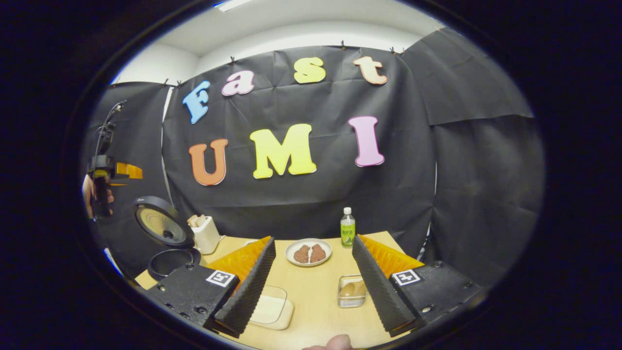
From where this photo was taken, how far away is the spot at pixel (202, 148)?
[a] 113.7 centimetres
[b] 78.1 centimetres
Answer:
b
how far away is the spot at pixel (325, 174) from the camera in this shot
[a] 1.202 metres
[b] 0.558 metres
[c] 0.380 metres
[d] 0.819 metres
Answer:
d
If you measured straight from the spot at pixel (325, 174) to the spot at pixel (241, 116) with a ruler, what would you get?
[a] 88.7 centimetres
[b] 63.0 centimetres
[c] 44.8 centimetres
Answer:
b
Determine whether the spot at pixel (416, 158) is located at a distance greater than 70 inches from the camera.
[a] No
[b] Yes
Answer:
a
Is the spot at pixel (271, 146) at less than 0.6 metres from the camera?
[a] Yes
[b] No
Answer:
b
